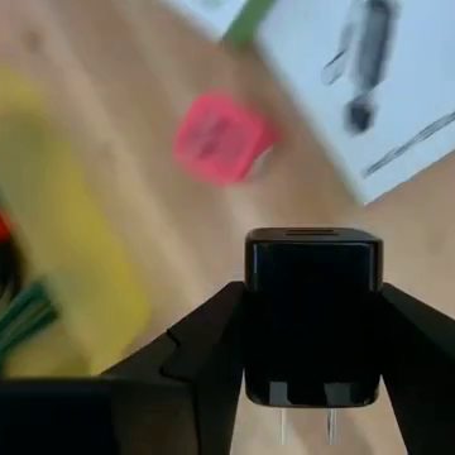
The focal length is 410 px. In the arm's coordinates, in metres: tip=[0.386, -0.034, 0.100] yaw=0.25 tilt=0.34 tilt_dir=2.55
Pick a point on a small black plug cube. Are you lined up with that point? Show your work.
Small black plug cube: at (314, 273)
Spot straight below the gripper: (313, 302)
Gap right in the image ~ 0.003 m
Gap up in the image ~ 0.011 m
Image right, in the arm's axes = (cos(yaw), sin(yaw)) = (cos(0.25), sin(0.25)) = (0.969, 0.247)
Image up, in the arm's axes = (-sin(yaw), cos(yaw)) = (-0.247, 0.969)
Move = gap right * image right + gap up * image up = 0.003 * (0.969, 0.247) + 0.011 * (-0.247, 0.969) = (0.000, 0.011) m
New position = tip + move = (0.386, -0.034) + (0.000, 0.011) = (0.386, -0.023) m
Distance to move = sqrt(0.000**2 + 0.011**2) = 0.011 m
Lined up (within 0.02 m)? 0.011 < 0.02, so yes
